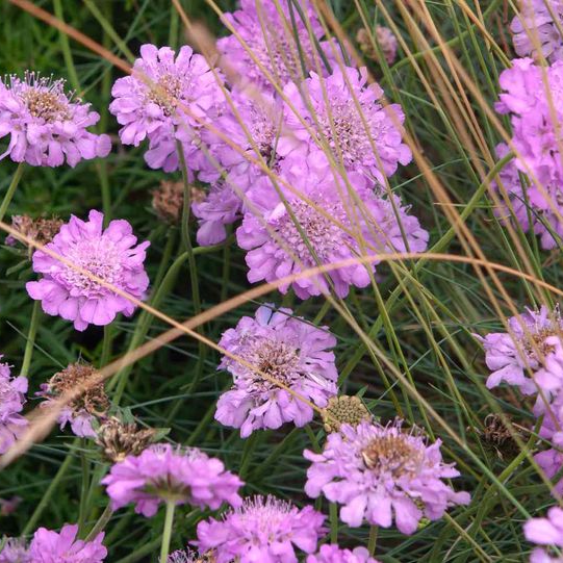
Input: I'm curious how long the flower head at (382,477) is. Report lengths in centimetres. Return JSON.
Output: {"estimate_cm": 4.6}
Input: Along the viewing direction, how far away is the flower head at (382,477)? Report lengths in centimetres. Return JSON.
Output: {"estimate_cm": 43.2}
